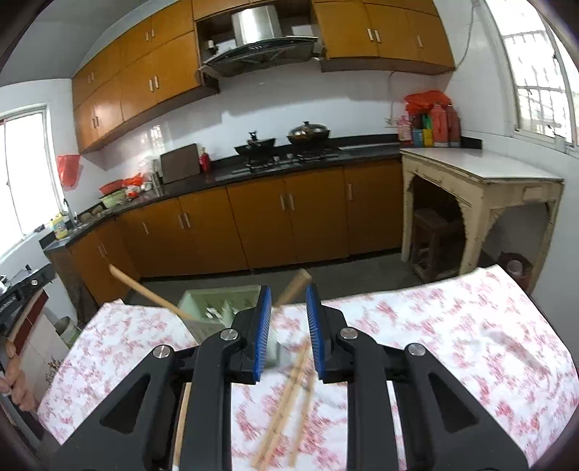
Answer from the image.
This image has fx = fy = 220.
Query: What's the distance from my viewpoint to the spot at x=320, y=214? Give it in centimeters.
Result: 147.8 cm
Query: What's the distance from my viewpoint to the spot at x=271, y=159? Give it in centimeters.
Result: 156.1 cm
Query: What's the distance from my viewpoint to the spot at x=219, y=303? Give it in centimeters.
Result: 34.3 cm
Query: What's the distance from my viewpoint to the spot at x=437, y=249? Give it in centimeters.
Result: 103.6 cm
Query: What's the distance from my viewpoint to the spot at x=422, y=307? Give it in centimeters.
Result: 39.3 cm
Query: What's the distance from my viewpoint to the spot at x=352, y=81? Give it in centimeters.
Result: 152.9 cm
